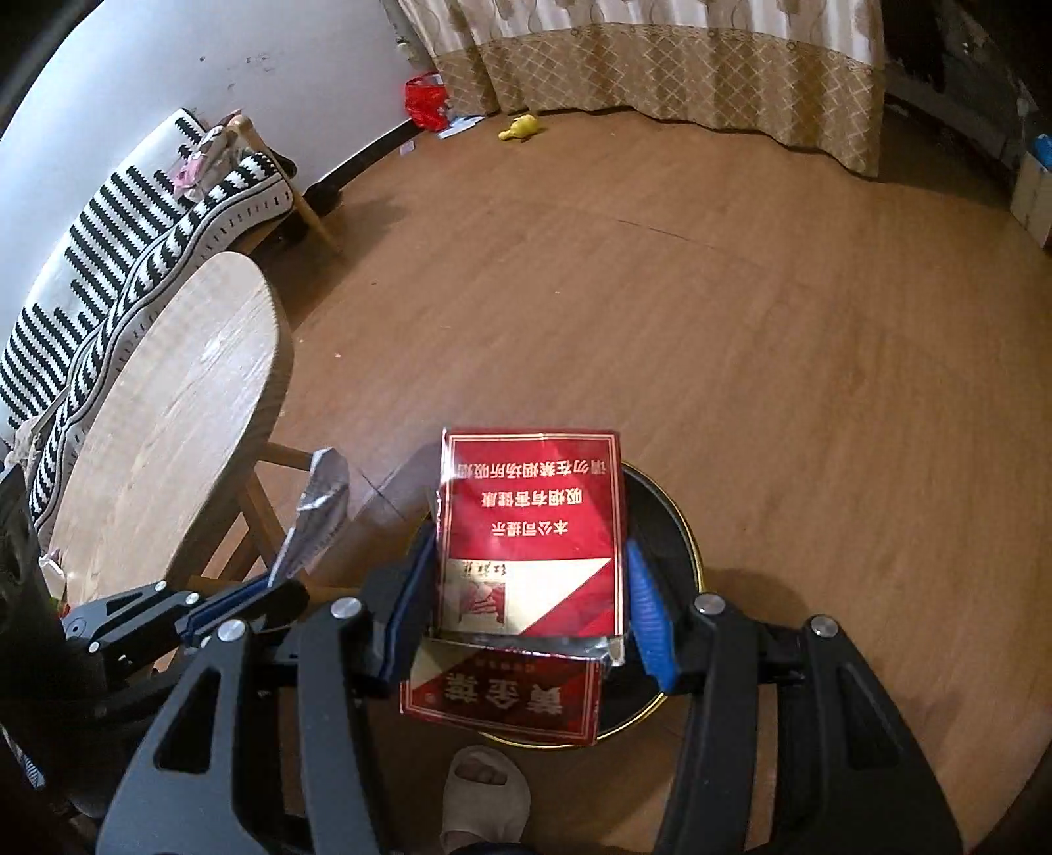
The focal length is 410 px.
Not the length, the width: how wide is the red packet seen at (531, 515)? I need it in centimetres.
Around 5.0 cm
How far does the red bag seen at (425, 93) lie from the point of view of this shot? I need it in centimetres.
Around 149.1 cm
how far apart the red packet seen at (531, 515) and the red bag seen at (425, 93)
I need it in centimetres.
Around 230.1 cm
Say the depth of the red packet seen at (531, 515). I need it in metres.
Around 0.108 m
